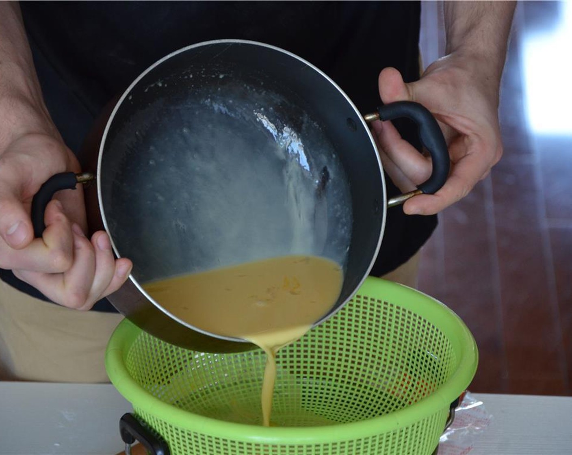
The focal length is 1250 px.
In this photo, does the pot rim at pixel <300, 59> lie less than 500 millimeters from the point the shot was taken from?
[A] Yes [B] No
[B]
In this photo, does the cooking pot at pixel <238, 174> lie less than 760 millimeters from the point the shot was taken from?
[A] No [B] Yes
[A]
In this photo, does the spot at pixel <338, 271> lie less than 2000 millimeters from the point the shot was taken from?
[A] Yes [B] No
[A]
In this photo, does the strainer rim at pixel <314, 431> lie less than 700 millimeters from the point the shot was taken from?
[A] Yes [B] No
[B]
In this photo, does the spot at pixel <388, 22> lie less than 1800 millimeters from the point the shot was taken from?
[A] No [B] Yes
[B]
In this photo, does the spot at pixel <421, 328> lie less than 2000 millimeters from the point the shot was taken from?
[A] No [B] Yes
[B]
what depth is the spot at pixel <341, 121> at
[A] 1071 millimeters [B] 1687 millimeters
[A]
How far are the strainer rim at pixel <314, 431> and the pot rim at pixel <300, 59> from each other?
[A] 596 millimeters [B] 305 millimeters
[B]
